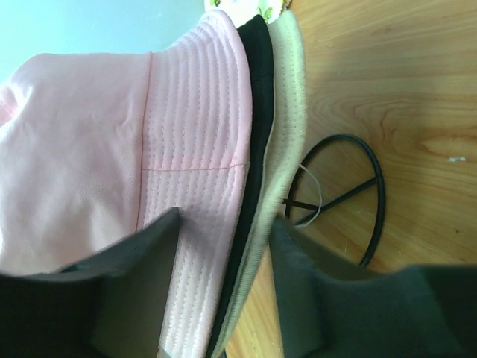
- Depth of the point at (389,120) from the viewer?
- about 218 mm
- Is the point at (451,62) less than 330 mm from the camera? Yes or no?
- yes
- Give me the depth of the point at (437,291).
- about 31 mm
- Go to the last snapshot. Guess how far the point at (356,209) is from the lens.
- about 234 mm
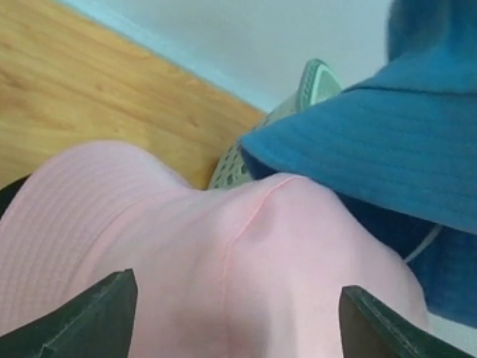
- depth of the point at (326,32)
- about 779 mm
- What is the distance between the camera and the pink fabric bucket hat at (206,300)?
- about 179 mm
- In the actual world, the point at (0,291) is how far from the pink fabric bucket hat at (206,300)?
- about 116 mm
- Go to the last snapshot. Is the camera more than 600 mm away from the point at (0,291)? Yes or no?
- no
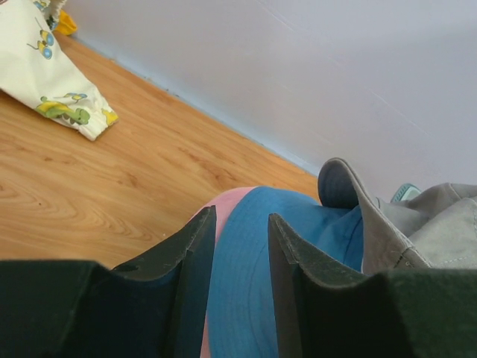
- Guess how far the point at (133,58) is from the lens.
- about 590 mm
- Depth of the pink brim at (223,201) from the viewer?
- about 313 mm
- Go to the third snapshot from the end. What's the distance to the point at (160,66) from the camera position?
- about 156 mm
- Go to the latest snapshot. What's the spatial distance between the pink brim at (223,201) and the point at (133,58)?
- about 440 mm
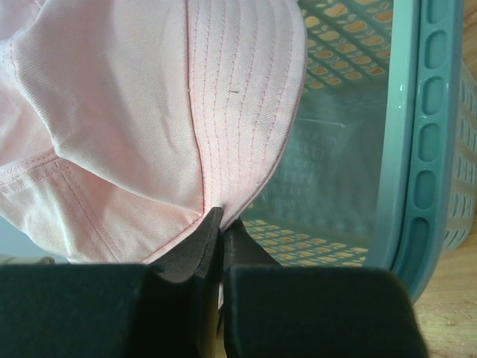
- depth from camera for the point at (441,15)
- about 91 mm
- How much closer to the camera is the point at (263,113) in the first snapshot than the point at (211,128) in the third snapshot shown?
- 492 mm
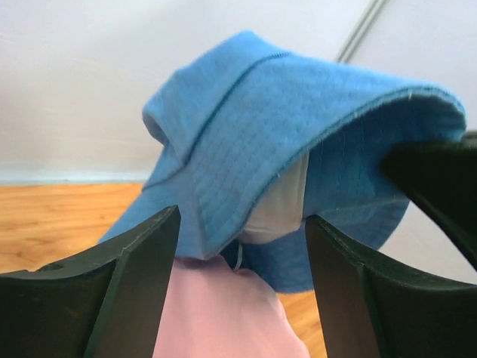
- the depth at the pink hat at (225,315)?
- about 182 mm
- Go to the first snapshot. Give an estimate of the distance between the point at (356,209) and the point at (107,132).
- about 191 mm
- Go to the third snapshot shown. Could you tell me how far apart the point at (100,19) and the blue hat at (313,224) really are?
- about 559 mm
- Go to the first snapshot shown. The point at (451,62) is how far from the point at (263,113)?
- about 139 mm
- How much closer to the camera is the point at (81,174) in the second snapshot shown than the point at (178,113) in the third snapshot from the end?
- 312 mm
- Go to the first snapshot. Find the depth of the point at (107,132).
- about 147 mm
